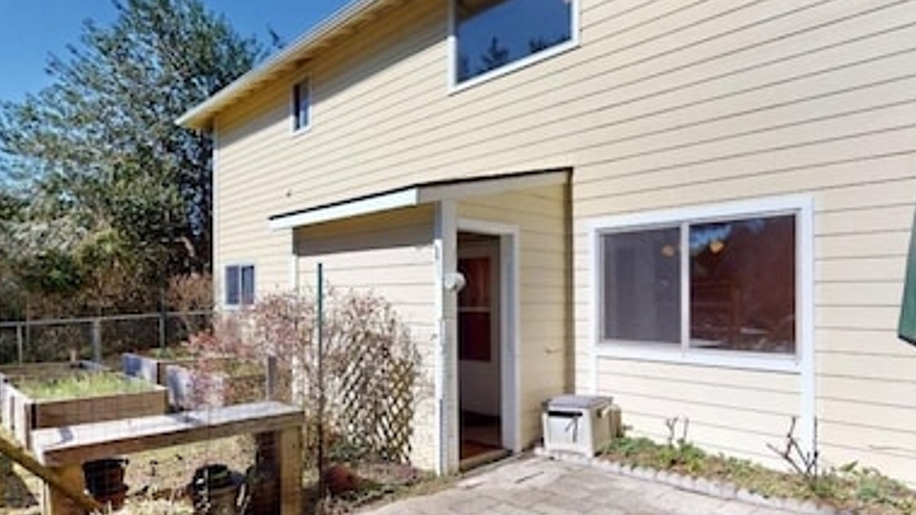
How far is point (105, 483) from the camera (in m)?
3.600
